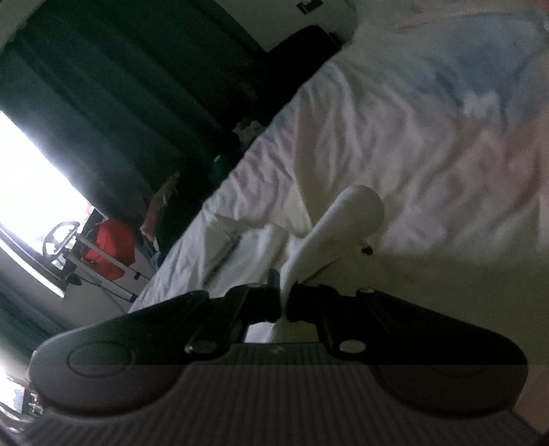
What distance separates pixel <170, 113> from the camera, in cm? 132.5 centimetres, roughly.
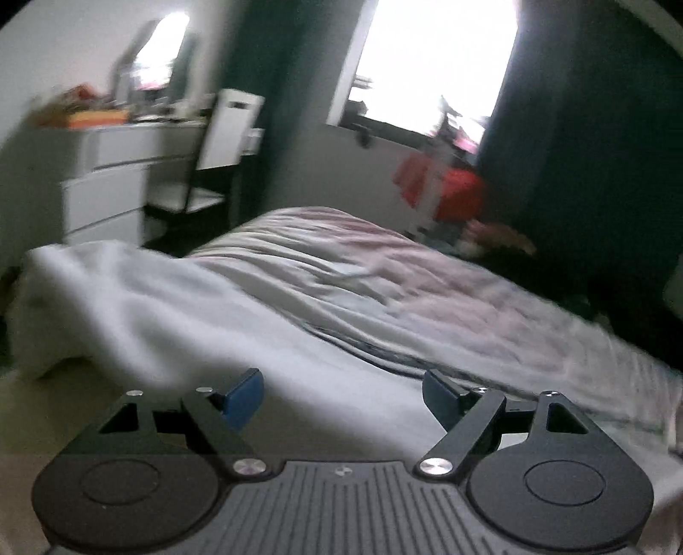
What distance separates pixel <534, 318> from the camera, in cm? 65.6 centimetres, roughly.
